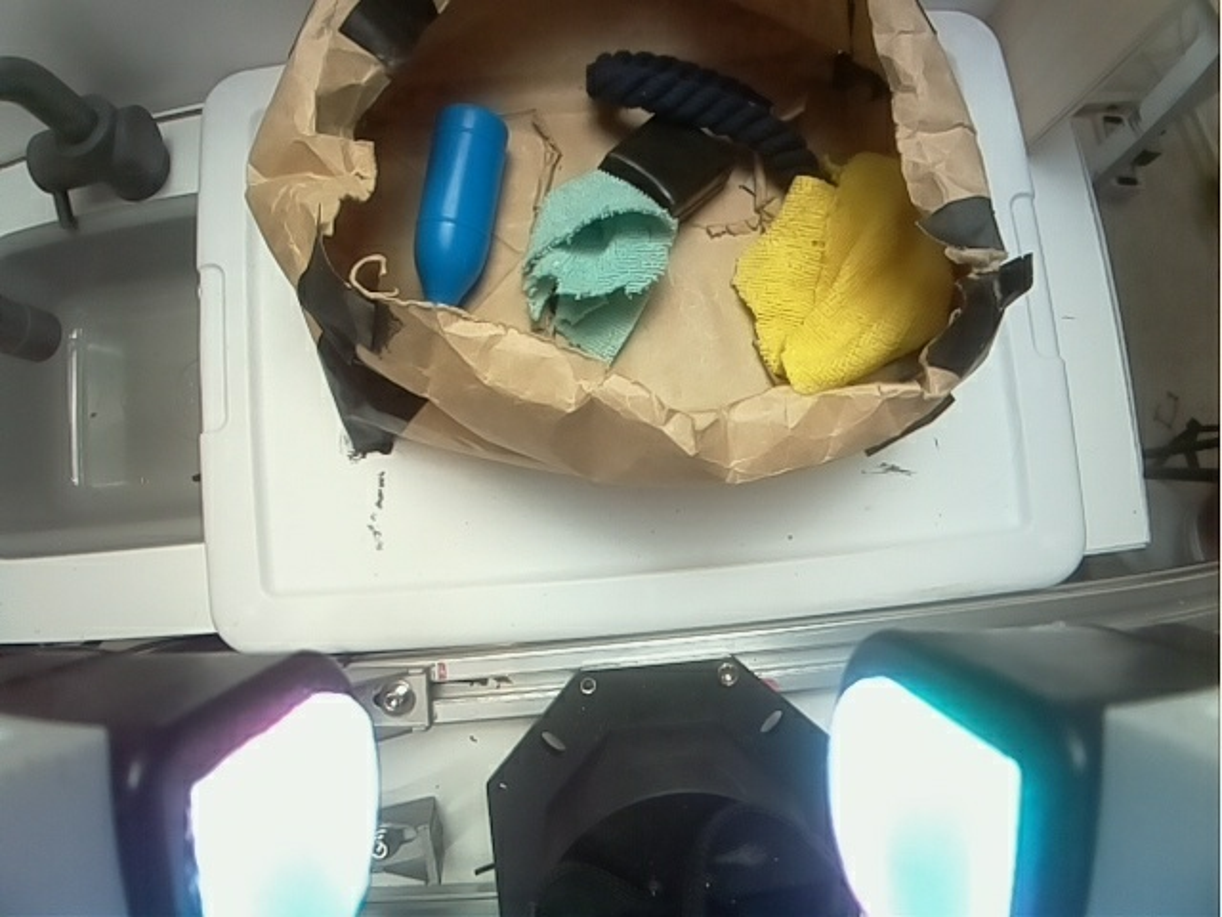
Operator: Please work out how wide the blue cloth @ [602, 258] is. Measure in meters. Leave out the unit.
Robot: 0.056
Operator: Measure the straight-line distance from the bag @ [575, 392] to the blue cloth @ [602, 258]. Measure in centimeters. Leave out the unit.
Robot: 11.0
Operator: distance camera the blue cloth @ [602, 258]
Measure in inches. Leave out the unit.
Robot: 10.5
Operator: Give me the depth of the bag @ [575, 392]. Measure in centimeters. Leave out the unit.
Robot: 17.9
